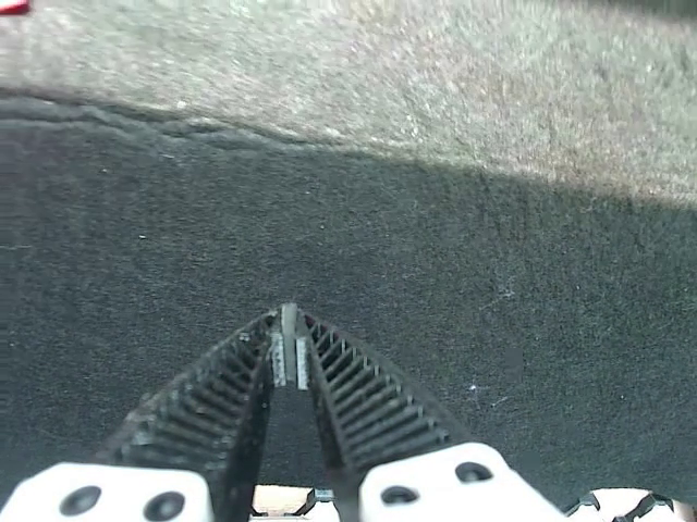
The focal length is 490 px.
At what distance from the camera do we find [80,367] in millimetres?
244

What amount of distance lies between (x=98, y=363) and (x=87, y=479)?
0.621 ft

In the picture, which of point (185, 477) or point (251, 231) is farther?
point (251, 231)

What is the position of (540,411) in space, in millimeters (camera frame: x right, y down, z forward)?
(105, 81, 257)

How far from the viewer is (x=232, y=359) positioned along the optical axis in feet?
0.360

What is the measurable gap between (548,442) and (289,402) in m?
0.138

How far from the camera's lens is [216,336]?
0.239 meters

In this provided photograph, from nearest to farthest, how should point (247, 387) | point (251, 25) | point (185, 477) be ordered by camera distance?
point (185, 477) < point (247, 387) < point (251, 25)

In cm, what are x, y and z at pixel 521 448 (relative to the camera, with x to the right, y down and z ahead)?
(9.8, 10.3, 26.3)

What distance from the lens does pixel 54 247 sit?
0.723 feet

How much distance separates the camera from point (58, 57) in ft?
0.624

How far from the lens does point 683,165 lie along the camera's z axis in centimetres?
20.6

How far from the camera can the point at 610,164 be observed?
0.682ft

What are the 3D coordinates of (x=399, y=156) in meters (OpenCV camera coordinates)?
(0.026, -0.041, 0.208)

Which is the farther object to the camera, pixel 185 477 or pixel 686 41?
pixel 686 41

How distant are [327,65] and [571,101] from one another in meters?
0.098

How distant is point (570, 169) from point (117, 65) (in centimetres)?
18.8

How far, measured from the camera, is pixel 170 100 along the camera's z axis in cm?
19.7

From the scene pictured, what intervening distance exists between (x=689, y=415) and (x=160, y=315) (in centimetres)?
27.1

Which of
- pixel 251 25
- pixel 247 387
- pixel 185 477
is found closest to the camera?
pixel 185 477

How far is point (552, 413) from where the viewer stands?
257 mm

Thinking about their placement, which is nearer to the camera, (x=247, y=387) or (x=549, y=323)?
(x=247, y=387)

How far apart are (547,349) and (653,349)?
0.049 meters
